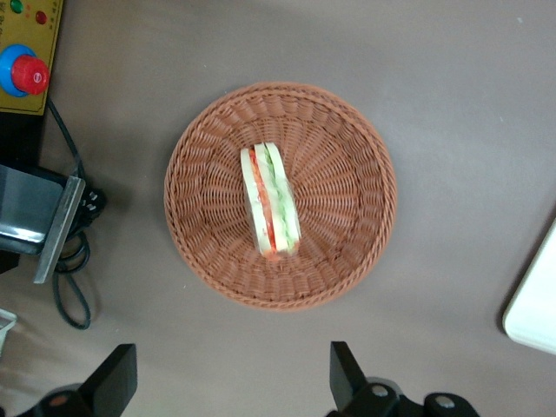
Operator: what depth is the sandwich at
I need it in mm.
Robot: 381mm
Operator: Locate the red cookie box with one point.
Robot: I can't tell, because I don't see any red cookie box.
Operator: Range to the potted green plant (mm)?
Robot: This image doesn't seem to have a potted green plant in it.
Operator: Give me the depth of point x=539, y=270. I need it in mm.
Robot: 487mm
